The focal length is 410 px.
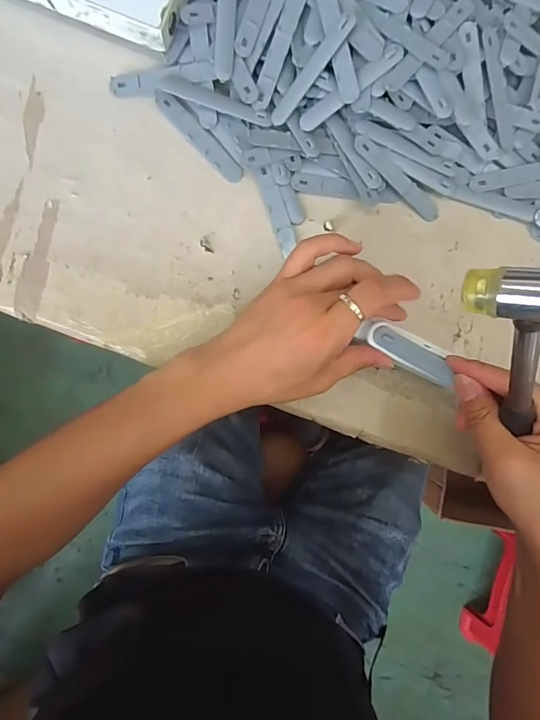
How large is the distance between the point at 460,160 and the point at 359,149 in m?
0.091

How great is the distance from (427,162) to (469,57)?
85 mm

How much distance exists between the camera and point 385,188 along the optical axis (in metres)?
0.349

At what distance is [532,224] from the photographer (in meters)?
0.356

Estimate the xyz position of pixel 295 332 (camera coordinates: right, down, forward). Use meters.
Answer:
(0.016, -0.018, 0.265)

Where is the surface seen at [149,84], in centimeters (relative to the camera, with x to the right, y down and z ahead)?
(-10.0, -22.9, 33.8)

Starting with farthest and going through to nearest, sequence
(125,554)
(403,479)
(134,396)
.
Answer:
(403,479)
(125,554)
(134,396)

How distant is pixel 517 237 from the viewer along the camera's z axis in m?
0.357

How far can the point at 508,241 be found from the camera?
358mm

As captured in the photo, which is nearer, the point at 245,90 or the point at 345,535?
the point at 245,90

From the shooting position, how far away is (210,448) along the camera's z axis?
0.493 m

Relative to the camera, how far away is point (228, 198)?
1.144 feet

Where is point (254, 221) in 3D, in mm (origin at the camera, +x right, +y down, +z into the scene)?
(-13, -119, 351)

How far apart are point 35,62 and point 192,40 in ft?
0.429

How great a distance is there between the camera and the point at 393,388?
357mm

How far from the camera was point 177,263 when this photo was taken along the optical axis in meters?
0.348

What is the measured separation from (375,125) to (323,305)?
18.3 cm

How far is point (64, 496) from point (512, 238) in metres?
0.415

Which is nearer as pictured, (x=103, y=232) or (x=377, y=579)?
(x=103, y=232)

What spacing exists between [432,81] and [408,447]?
30.4 cm

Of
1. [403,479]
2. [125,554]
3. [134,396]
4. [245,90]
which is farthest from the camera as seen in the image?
[403,479]

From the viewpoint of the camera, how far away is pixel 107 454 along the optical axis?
11.02 inches
